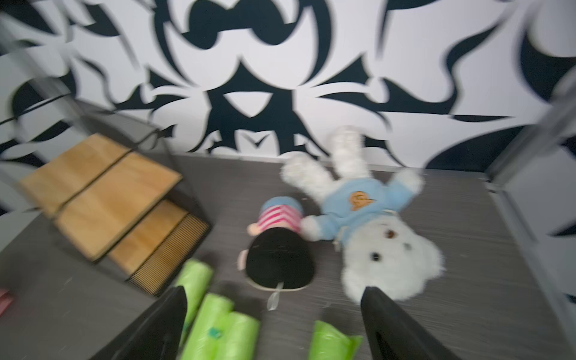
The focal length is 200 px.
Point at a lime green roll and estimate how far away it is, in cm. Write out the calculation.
Position in the image: (237, 346)
Opposite edges: (223, 335), (256, 343)
Size in pixels = sqrt((256 - 223)^2 + (343 - 335)^2) = 34 px
Real size ≈ 5.0 cm
Distance from the camera = focal length * real size / size in pixels = 200 * 5.0 / 34 = 29.4 cm
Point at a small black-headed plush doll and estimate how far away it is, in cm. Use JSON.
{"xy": [277, 264], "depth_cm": 30.0}
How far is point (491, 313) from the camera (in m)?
0.306
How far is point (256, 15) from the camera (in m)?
0.375
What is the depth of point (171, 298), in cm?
8.4
